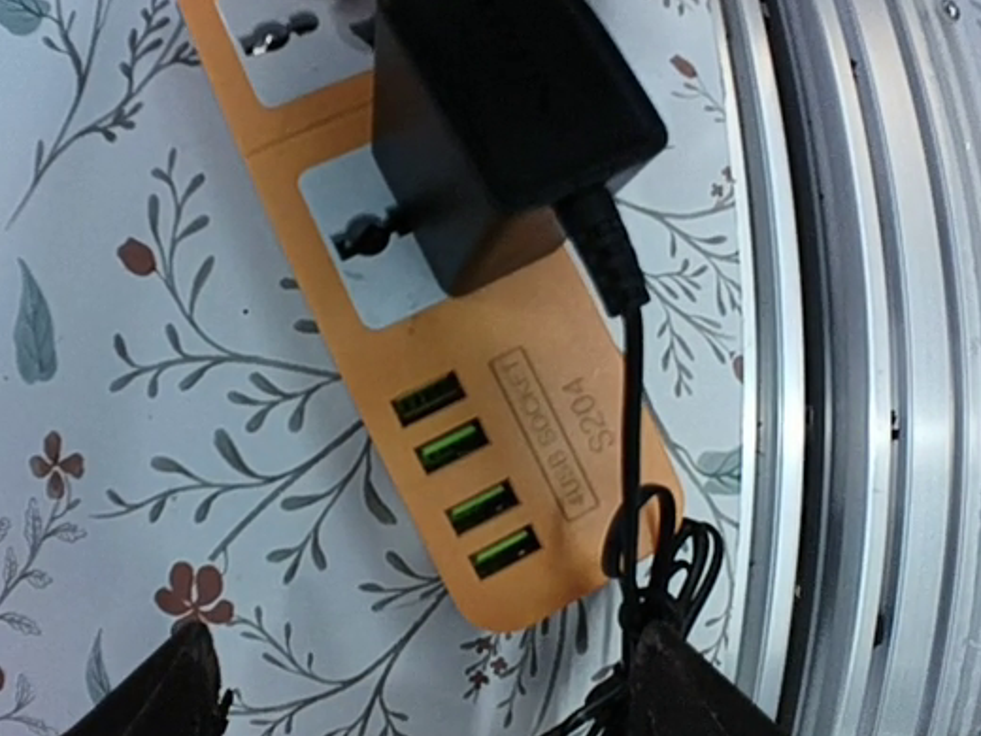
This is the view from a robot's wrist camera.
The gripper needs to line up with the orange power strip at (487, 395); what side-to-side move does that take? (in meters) 0.011 m to the right
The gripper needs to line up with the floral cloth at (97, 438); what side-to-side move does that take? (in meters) 0.078 m to the left
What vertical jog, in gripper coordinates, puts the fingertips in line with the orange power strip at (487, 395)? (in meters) 0.028 m up
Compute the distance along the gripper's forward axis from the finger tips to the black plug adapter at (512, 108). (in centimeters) 1.4 cm
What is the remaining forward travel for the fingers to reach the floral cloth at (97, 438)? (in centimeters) 5.1 cm
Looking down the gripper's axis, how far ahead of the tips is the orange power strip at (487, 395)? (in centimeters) 3.7 cm
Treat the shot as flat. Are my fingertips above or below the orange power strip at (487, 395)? below
